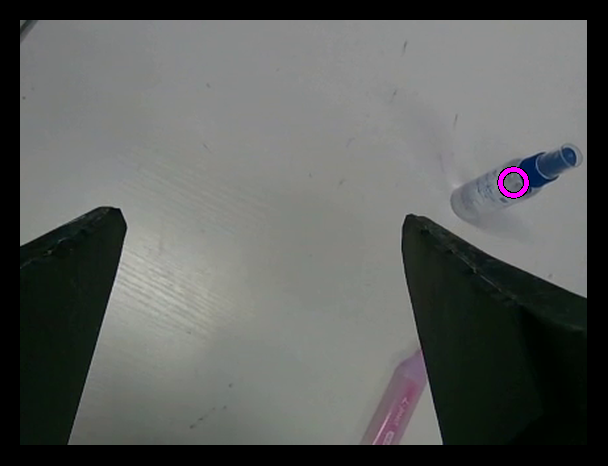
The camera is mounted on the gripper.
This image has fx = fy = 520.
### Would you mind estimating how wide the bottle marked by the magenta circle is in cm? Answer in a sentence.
In reality, the bottle marked by the magenta circle is 3.1 cm wide.

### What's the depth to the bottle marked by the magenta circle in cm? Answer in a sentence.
The depth of the bottle marked by the magenta circle is 37.7 cm.

